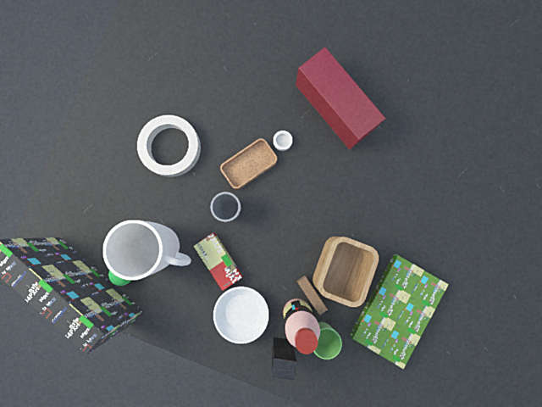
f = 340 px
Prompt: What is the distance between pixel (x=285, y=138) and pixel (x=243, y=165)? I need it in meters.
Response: 0.092

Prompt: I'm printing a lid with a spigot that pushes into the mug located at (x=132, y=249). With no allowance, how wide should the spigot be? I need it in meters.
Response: 0.079

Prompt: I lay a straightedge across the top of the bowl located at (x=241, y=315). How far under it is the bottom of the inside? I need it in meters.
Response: 0.023

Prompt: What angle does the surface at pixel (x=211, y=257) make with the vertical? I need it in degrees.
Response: 90

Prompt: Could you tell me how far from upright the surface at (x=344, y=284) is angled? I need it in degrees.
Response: 90

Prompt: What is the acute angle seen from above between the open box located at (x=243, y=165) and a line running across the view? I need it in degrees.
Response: 35

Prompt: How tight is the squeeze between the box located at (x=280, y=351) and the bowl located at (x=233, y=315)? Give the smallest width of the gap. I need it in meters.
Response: 0.024

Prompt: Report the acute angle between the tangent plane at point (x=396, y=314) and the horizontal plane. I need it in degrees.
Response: 0

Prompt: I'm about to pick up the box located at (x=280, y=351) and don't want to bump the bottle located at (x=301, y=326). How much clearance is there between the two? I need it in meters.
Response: 0.021

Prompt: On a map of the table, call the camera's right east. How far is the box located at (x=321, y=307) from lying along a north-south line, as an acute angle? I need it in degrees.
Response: 33

